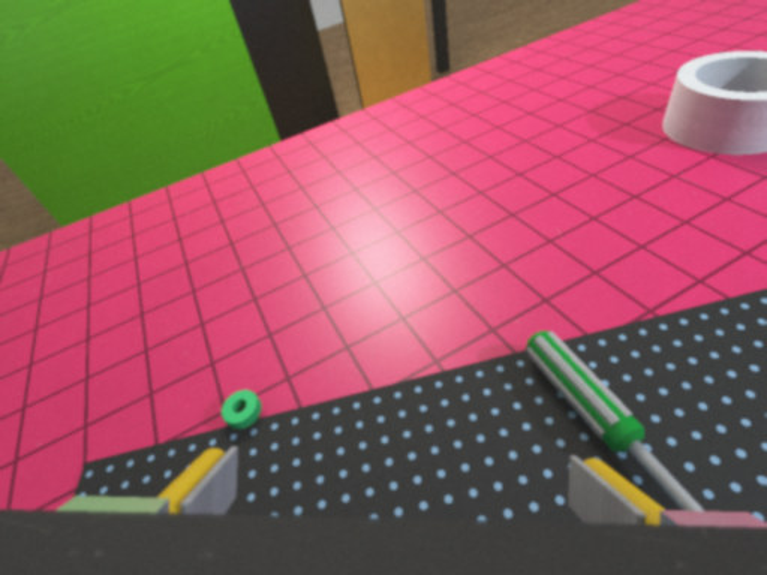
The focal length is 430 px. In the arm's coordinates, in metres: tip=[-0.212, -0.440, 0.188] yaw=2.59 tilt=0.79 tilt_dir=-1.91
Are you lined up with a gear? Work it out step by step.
Gear: pixel (238, 403)
Going straight down, the gripper lands at: (437, 567)
Gap right in the picture ≈ -0.119 m
Gap up in the picture ≈ 0.091 m
Picture right, in the arm's axes = (cos(yaw), sin(yaw)) = (cos(2.59), sin(2.59)) = (-0.852, 0.524)
Picture up, in the arm's axes = (-sin(yaw), cos(yaw)) = (-0.524, -0.852)
Move = gap right × picture right + gap up × picture up = -0.119 × (-0.852, 0.524) + 0.091 × (-0.524, -0.852) = (0.054, -0.140) m
Goal = tip + move = (-0.212, -0.440) + (0.054, -0.140) = (-0.158, -0.580) m
Length of the move = √(0.054² + (-0.140)²) = 0.150 m
Lined up (within 0.02 m)? 0.150 ≥ 0.02, so no
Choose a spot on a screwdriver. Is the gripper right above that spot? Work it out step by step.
Screwdriver: pixel (601, 409)
Going straight down, the gripper lands at: (437, 567)
Gap right in the picture ≈ 0.089 m
Gap up in the picture ≈ 0.062 m
Picture right, in the arm's axes = (cos(yaw), sin(yaw)) = (cos(2.59), sin(2.59)) = (-0.852, 0.524)
Picture up, in the arm's axes = (-sin(yaw), cos(yaw)) = (-0.524, -0.852)
Move = gap right × picture right + gap up × picture up = 0.089 × (-0.852, 0.524) + 0.062 × (-0.524, -0.852) = (-0.108, -0.006) m
Goal = tip + move = (-0.212, -0.440) + (-0.108, -0.006) = (-0.320, -0.446) m
Length of the move = √((-0.108)² + (-0.006)²) = 0.108 m
Lined up (within 0.02 m)? 0.108 ≥ 0.02, so no
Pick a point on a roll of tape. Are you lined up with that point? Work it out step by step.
Roll of tape: pixel (716, 110)
Going straight down, the gripper lands at: (437, 567)
Gap right in the picture ≈ 0.261 m
Gap up in the picture ≈ 0.313 m
Picture right, in the arm's axes = (cos(yaw), sin(yaw)) = (cos(2.59), sin(2.59)) = (-0.852, 0.524)
Picture up, in the arm's axes = (-sin(yaw), cos(yaw)) = (-0.524, -0.852)
Move = gap right × picture right + gap up × picture up = 0.261 × (-0.852, 0.524) + 0.313 × (-0.524, -0.852) = (-0.386, -0.130) m
Goal = tip + move = (-0.212, -0.440) + (-0.386, -0.130) = (-0.598, -0.570) m
Length of the move = √((-0.386)² + (-0.130)²) = 0.407 m
Lined up (within 0.02 m)? 0.407 ≥ 0.02, so no
